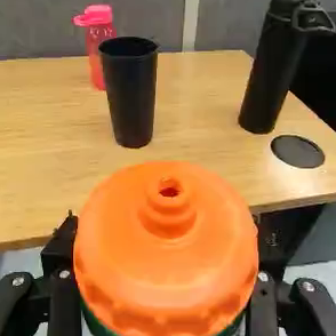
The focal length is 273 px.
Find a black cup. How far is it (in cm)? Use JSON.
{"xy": [129, 89], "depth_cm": 40.3}
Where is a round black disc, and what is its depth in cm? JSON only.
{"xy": [297, 151], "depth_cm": 49.5}
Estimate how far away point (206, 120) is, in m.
0.565
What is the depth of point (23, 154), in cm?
46.5
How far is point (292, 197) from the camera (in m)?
0.415
